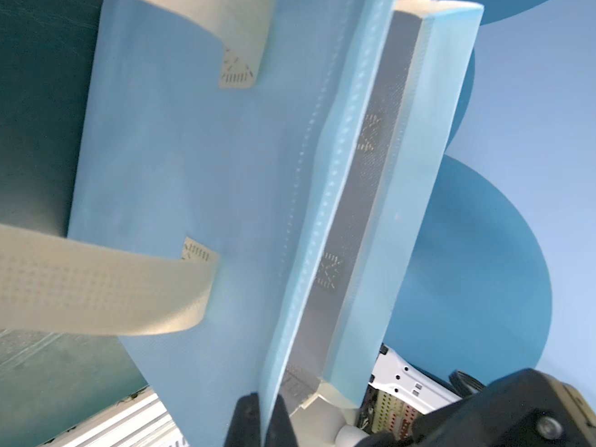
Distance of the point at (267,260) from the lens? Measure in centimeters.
about 9.6 cm
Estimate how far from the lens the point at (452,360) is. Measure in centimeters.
about 75.5 cm
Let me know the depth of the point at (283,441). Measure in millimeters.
about 72 mm
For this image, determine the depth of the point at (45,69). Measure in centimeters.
about 22.3 cm
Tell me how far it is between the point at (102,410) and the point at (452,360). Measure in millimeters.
about 724 mm
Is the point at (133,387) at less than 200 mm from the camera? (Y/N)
N
